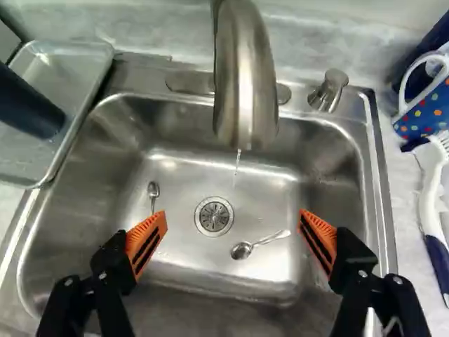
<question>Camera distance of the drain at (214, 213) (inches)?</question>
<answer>The drain at (214, 213) sits about 19.2 in away.</answer>
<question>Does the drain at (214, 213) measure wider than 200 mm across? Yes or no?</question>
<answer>no</answer>
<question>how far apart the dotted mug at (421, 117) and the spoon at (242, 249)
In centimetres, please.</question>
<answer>Roughly 45.5 cm.</answer>
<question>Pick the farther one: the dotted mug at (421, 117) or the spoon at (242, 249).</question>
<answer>The spoon, by depth.</answer>
